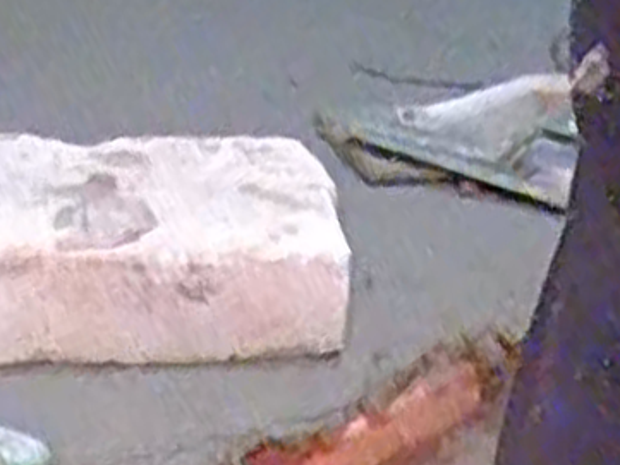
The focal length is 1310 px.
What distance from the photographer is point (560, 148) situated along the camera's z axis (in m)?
1.08

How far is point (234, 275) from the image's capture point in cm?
77.4

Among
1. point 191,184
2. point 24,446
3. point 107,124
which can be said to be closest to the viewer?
point 24,446

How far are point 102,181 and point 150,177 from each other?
3.7 cm

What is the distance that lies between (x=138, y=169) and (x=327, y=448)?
0.23 m

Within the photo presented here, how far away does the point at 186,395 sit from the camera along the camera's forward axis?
30.93 inches

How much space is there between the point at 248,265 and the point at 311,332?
62mm

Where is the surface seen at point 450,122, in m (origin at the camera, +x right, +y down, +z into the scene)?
(0.123, -0.096, 1.144)

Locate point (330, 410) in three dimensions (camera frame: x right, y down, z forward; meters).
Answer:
(0.012, 0.107, 0.786)

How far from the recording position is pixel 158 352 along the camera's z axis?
2.578 feet

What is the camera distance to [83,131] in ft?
5.37

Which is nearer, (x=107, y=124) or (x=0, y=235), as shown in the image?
(x=0, y=235)

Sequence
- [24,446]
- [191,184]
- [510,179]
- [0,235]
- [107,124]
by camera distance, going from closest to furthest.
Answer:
[24,446], [0,235], [191,184], [510,179], [107,124]

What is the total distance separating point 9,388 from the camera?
2.489 feet

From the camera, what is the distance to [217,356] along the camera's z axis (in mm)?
795

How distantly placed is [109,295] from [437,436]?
22.4 centimetres

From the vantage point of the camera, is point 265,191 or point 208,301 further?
point 265,191

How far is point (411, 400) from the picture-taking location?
0.81 meters

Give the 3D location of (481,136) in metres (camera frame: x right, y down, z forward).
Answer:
(0.147, -0.082, 1.116)

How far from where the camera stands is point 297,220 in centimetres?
83.8

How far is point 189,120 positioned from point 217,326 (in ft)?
3.44

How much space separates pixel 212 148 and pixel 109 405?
0.714 feet
